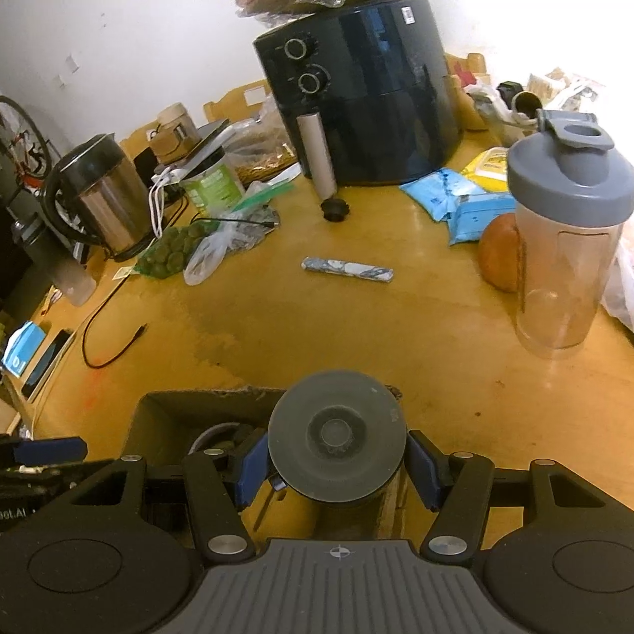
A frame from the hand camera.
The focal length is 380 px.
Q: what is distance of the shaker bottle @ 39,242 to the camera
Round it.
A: About 52 centimeters.
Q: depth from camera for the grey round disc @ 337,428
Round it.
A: About 13 centimeters.
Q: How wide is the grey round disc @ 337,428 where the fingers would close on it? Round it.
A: About 5 centimeters.
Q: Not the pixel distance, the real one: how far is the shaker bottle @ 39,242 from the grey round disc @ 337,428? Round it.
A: About 73 centimeters.
